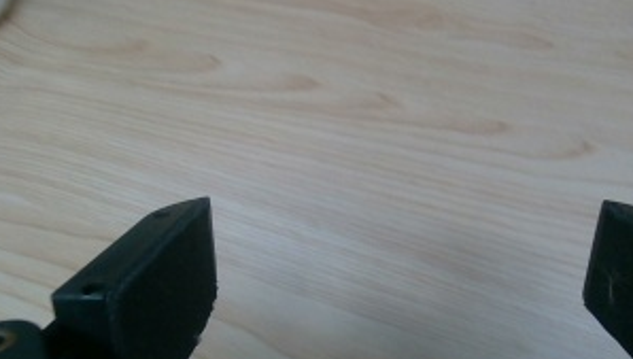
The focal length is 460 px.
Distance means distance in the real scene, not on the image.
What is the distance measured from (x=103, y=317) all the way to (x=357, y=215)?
113 mm

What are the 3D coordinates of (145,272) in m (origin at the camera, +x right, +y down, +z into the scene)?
(-0.025, 0.014, 0.070)

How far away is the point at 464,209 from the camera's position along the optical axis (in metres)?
0.164

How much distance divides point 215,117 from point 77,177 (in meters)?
0.059

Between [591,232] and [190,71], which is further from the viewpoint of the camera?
[190,71]

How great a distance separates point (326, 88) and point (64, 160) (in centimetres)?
11.2

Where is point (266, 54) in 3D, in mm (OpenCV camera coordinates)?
(-23, -59, 225)

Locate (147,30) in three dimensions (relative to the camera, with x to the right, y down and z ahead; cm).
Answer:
(-8.4, -7.5, 24.4)

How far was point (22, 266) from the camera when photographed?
170 millimetres

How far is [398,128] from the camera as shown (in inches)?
7.46

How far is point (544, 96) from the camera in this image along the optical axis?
19.2 centimetres

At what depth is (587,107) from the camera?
0.609 feet

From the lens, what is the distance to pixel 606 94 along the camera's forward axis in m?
0.189

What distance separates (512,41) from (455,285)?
12.9 cm

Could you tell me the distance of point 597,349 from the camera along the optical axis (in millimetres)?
130

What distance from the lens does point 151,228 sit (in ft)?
0.267

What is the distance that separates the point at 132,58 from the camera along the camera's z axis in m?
0.233

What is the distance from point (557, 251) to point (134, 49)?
8.26 inches

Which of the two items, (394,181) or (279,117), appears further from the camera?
(279,117)

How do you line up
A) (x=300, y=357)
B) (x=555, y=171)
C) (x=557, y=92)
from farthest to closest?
(x=557, y=92) → (x=555, y=171) → (x=300, y=357)

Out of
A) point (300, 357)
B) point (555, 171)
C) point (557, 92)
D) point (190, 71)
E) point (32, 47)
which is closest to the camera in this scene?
point (300, 357)

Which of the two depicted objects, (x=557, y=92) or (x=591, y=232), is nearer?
(x=591, y=232)
